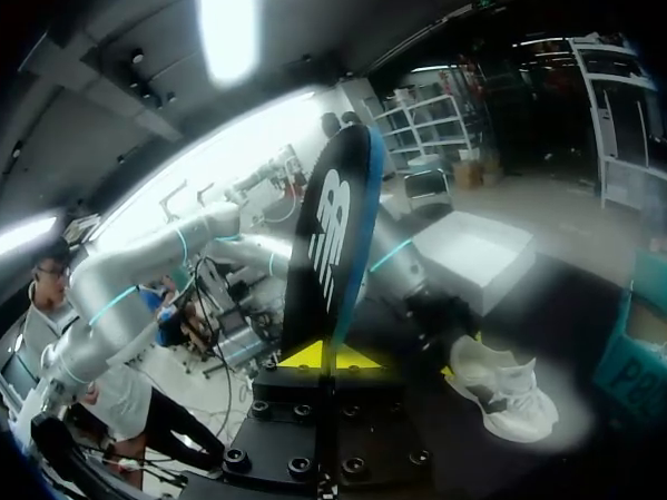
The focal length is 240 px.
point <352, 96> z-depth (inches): 166.8
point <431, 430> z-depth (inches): 12.9
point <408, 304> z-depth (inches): 16.0
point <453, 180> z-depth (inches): 134.6
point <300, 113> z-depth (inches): 160.2
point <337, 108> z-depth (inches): 167.5
